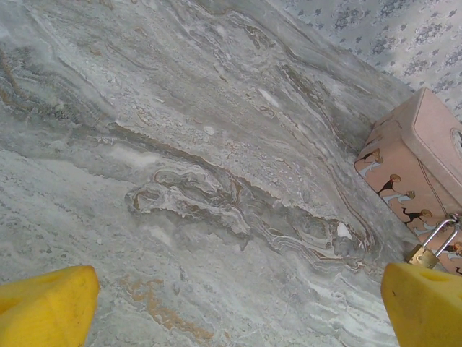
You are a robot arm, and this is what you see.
Prompt: Down or up in the picture: which way must the padlock @ (422, 256) go to end up at the pink box @ (409, 160)?
Response: up

Prompt: Which side of the gripper jaws is the pink box @ (409, 160) on in the image, right or left?
Response: right

Prompt: gripper needs to line up with the padlock @ (422, 256) — move left or right?
Response: right

